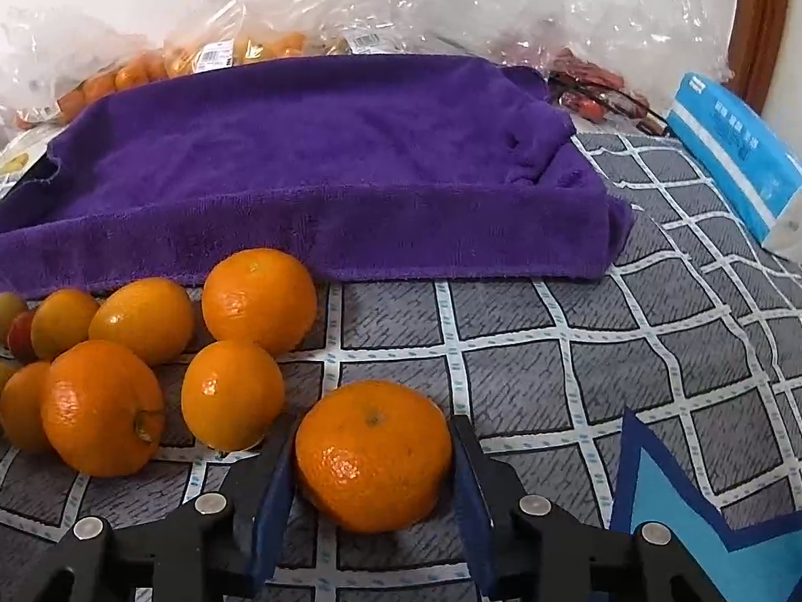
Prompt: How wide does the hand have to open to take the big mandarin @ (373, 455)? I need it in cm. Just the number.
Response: 3.9

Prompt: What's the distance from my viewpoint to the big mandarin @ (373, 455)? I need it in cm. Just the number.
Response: 9.1

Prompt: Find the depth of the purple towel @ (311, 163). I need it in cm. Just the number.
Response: 21.9

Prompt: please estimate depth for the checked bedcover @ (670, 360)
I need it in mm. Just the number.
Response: 131

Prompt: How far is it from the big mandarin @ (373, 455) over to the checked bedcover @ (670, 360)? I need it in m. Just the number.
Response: 0.123

